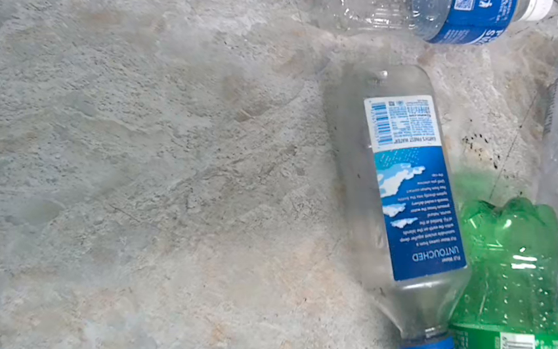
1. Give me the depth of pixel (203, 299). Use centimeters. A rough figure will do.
25cm.
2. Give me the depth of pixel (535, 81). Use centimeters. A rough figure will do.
31cm.
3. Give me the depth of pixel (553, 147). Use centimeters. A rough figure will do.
27cm.
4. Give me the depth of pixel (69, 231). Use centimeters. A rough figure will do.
25cm.
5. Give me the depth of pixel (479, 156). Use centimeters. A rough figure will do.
29cm.
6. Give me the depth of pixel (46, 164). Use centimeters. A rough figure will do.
26cm.
